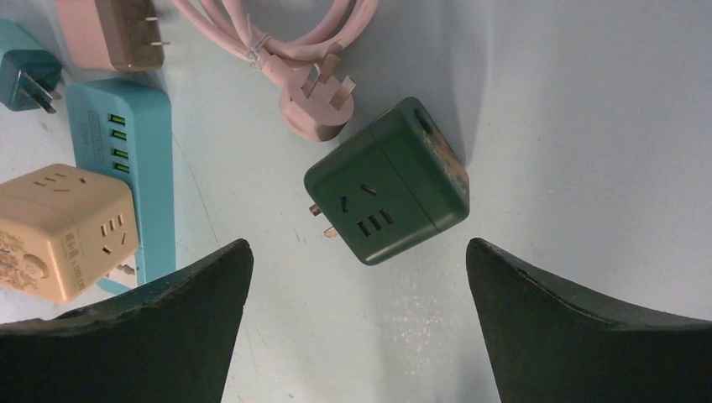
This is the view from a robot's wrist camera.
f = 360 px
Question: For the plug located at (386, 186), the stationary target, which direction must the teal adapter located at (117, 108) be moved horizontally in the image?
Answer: right

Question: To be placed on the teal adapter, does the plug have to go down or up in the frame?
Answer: up

